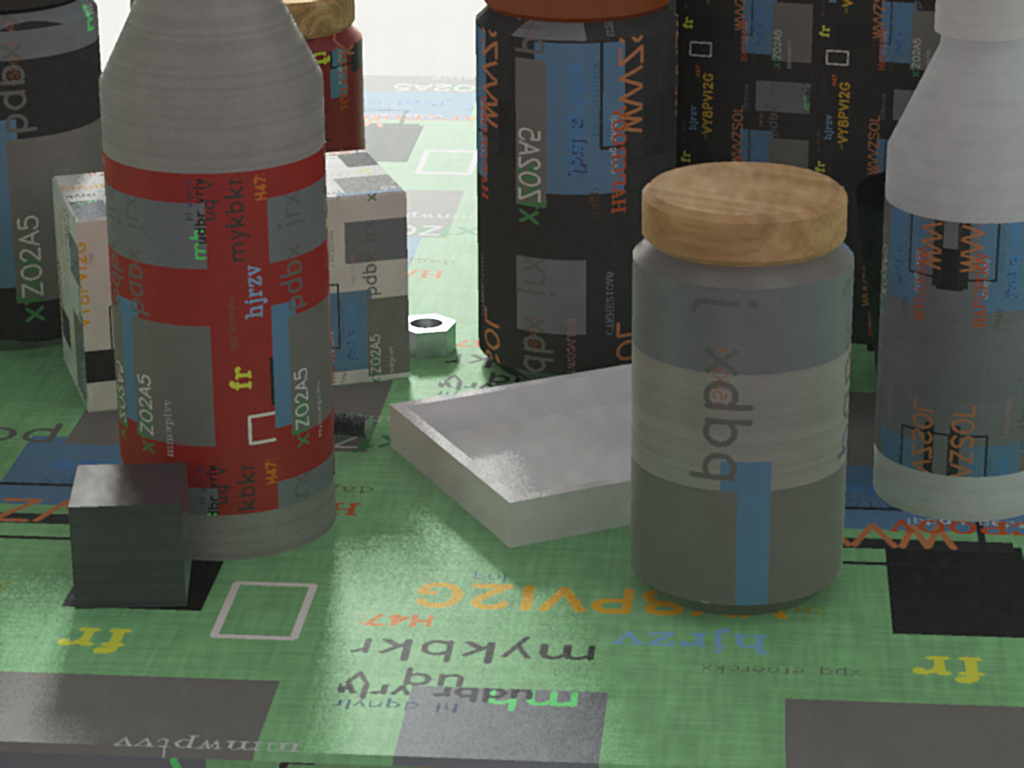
Input: Is distance camera to the jar at (x=740, y=386) smaller than 40 centimetres? Format: JSON
Output: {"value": false}
Input: Find the depth of the block at (x=130, y=535). Use cm. Format: JSON
Output: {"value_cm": 80.9}
Input: Please tell me the depth of the nut at (x=431, y=336) as seen from the camera. Use cm. Format: JSON
Output: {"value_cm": 101.6}
Input: Next, the distance between the spot at (x=476, y=578) and the spot at (x=755, y=314). Use cm. Format: JSON
Output: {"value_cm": 12.7}
Input: how far away is the spot at (x=394, y=450) from the camera in this shot
Use cm. Format: JSON
Output: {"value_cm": 93.3}
Input: What's the distance to the spot at (x=129, y=735) from the camera position? Use cm. Format: JSON
Output: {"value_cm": 74.1}
Input: What's the camera's distance to the spot at (x=972, y=337)? Use cm. Format: JSON
Output: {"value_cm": 85.3}
Input: Along the viewing direction, how far away is the spot at (x=532, y=723)? Use cm. Format: JSON
Output: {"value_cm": 74.6}
